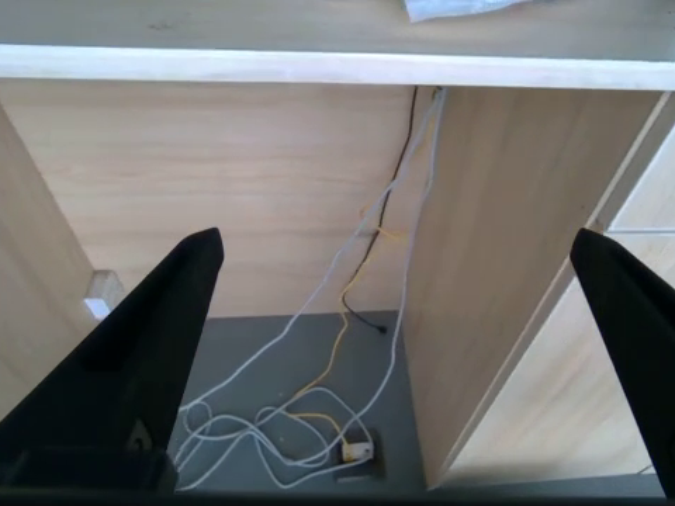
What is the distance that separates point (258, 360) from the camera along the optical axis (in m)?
1.171

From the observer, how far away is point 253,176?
0.924m

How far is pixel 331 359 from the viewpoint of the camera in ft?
3.836

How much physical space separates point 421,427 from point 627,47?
94.2cm

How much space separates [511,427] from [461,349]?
0.448 ft

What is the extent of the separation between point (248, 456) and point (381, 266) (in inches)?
20.55

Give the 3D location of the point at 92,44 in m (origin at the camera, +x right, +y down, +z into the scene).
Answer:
(-0.108, -0.092, 0.216)

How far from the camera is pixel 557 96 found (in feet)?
1.486

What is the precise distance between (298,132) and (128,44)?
650 millimetres

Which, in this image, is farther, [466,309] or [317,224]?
[317,224]

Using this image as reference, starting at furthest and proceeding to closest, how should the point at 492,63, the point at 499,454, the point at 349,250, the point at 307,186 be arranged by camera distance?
the point at 349,250, the point at 307,186, the point at 499,454, the point at 492,63

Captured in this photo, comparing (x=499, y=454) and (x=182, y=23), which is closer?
(x=182, y=23)

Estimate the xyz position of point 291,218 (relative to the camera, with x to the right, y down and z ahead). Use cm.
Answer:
(-9.4, -7.0, 100.7)

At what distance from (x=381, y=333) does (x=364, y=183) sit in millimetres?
445

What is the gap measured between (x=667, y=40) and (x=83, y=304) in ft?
3.586

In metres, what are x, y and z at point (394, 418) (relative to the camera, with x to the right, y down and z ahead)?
(0.136, 0.391, 1.081)

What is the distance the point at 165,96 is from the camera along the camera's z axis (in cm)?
79.9

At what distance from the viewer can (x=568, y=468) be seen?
2.724 feet

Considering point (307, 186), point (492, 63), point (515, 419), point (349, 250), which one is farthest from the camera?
point (349, 250)

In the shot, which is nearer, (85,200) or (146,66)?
(146,66)

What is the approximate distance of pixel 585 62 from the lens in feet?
0.711

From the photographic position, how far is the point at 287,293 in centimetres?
118.9

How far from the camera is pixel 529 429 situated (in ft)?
2.244
